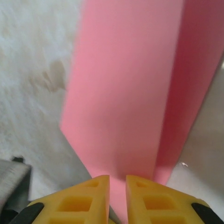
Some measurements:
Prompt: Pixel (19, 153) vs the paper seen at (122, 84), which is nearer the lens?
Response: the paper seen at (122, 84)

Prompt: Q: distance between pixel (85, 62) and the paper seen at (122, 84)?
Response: around 3.6 cm

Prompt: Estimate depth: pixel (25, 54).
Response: around 19.2 cm

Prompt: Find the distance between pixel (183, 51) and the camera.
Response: around 7.8 cm

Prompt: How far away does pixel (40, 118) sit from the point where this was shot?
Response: around 20.5 cm

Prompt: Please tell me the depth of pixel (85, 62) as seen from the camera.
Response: around 12.5 cm

